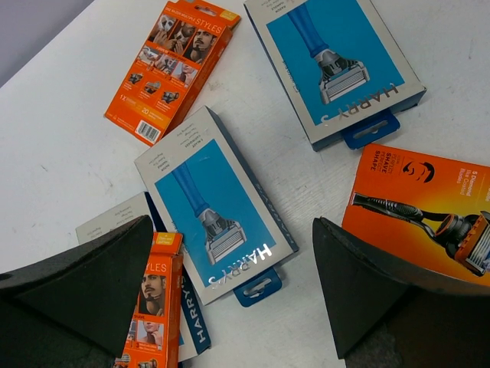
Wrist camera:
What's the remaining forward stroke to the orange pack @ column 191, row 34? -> Looks like 29.9 centimetres.
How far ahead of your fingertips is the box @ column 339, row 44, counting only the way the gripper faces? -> Estimated 22.3 centimetres.
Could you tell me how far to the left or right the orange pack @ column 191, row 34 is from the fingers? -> Maybe 6.4 centimetres to the left.
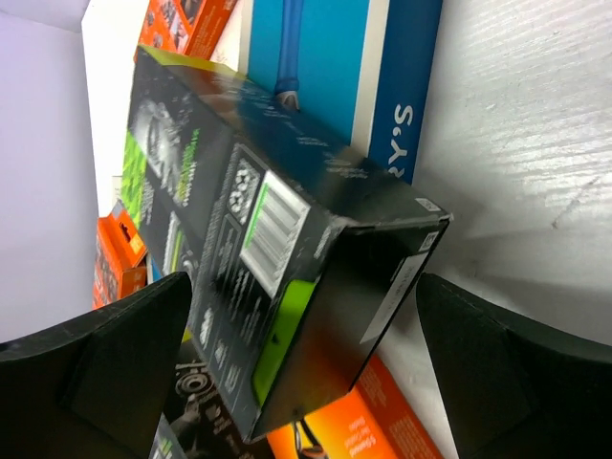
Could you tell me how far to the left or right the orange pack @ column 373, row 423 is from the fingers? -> Maybe 3.5 centimetres to the right.
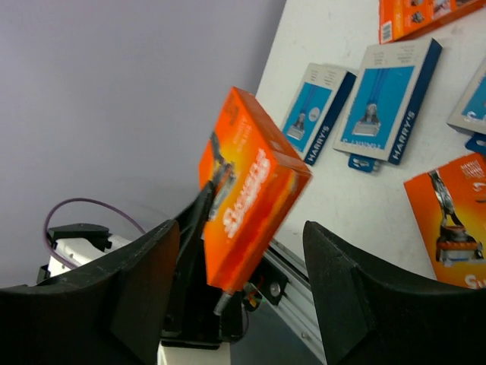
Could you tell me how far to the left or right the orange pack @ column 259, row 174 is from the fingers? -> Maybe 1.3 centimetres to the right.
